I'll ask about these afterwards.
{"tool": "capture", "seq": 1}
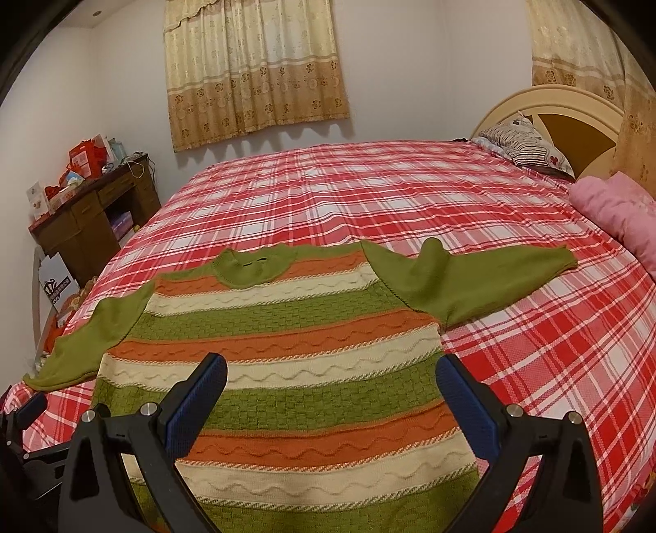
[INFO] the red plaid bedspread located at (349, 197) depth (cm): 55.5
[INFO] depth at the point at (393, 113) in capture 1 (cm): 174.1
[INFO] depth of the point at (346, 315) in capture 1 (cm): 27.8
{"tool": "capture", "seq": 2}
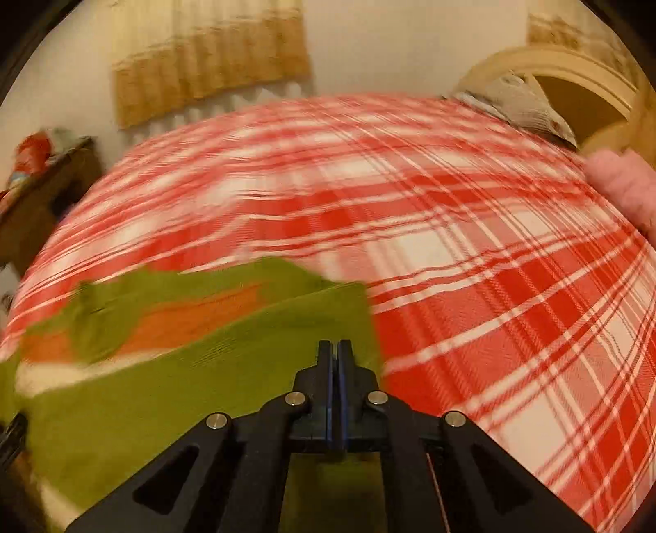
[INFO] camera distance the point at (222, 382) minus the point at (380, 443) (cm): 5.3
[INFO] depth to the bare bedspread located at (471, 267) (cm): 16.9
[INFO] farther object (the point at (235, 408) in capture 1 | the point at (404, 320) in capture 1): point at (404, 320) in capture 1
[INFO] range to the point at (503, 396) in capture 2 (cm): 10.3
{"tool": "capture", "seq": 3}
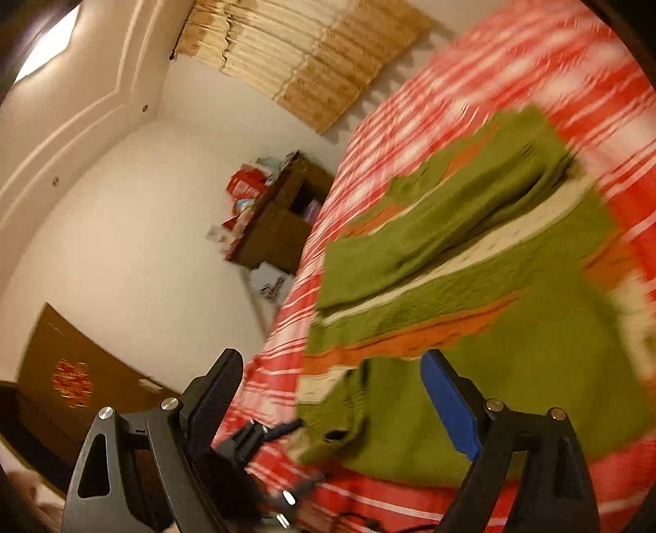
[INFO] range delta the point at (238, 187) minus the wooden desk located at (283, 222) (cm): 31.1
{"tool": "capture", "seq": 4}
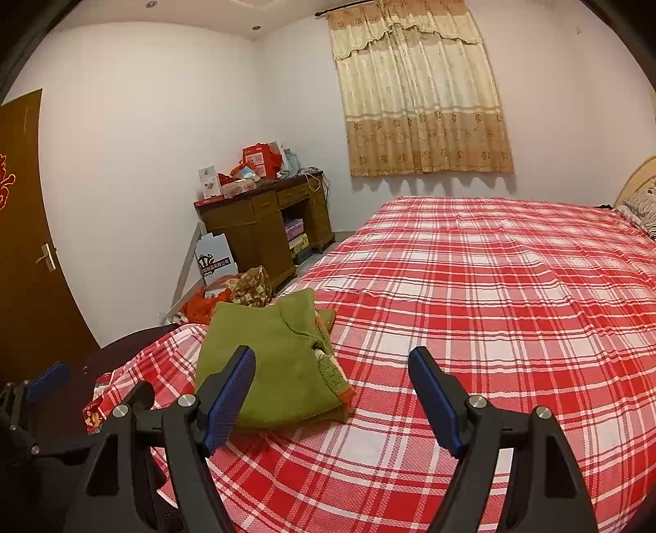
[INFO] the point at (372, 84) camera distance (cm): 170.2
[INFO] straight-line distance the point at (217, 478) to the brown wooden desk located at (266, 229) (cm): 160.6
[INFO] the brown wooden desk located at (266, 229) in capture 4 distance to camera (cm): 165.7
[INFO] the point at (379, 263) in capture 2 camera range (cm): 17.7
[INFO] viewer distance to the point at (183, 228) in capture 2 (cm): 22.6
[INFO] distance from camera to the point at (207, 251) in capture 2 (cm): 19.7
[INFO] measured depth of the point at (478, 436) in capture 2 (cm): 5.4
